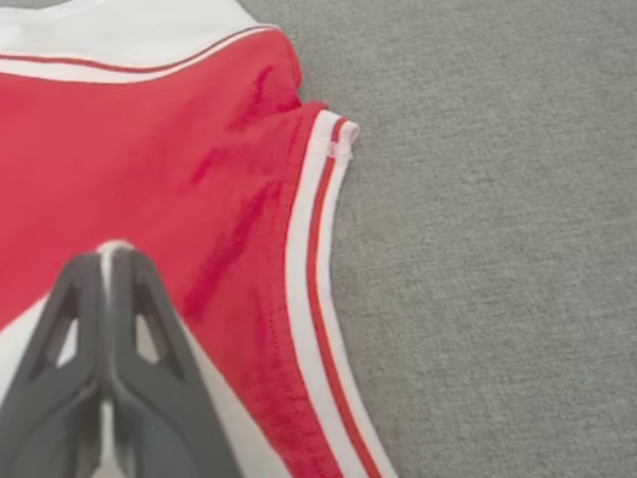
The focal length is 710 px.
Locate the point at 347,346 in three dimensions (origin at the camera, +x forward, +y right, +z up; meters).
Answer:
(0.236, 0.009, -0.034)

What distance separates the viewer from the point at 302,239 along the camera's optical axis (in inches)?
9.99

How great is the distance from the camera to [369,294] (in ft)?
0.808

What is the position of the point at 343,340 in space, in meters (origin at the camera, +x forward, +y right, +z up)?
(0.237, 0.007, -0.033)

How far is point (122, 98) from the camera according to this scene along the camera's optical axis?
29.5 cm

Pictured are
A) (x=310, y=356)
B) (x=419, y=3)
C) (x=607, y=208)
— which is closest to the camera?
(x=310, y=356)

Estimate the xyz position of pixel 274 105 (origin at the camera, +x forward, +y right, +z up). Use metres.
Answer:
(0.287, -0.018, 0.054)

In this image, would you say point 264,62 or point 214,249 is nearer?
point 214,249

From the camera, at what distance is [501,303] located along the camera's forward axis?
0.799 feet

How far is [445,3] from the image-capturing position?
13.34 inches

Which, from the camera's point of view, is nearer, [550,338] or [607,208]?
[550,338]

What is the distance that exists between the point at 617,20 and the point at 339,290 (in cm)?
17.1

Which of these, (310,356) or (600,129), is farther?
(600,129)

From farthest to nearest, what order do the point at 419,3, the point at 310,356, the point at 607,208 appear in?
1. the point at 419,3
2. the point at 607,208
3. the point at 310,356

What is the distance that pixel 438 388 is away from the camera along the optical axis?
22.8cm

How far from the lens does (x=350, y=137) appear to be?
28.4cm

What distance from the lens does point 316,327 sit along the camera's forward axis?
9.25 inches

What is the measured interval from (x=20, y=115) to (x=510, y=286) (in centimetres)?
20.9

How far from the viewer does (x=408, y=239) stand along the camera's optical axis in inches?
10.19

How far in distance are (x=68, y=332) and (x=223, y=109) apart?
0.203 metres

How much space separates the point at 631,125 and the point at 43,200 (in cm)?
21.9

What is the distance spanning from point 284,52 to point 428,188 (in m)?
0.080

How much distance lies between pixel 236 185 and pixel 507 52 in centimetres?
12.9
